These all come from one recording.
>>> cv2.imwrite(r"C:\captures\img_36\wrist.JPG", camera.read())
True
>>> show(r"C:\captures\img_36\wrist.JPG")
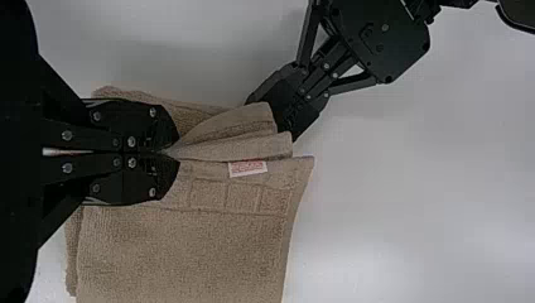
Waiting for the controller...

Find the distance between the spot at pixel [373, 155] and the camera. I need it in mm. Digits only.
311
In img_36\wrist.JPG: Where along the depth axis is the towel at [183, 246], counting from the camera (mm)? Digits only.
243
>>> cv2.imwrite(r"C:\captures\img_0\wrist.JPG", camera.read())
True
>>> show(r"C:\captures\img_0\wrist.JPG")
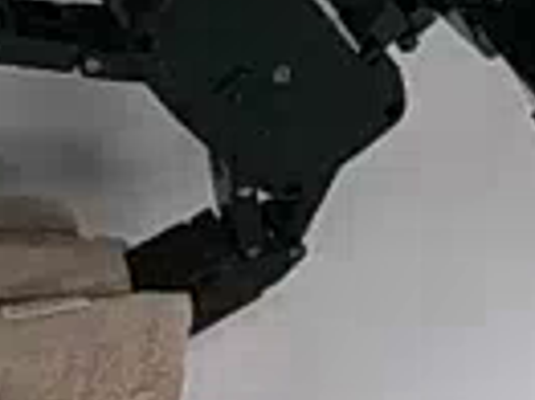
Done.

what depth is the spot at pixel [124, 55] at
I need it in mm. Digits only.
224
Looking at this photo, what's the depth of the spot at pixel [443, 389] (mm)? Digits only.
437
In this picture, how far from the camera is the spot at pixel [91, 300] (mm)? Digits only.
272
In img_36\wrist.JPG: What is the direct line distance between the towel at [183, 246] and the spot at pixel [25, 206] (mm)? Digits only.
163
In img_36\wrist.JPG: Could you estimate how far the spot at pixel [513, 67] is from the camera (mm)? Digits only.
334
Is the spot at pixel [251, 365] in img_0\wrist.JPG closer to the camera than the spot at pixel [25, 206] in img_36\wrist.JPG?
no
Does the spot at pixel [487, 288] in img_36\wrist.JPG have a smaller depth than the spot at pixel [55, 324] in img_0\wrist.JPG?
no
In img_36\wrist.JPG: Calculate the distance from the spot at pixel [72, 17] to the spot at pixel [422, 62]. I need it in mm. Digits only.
337
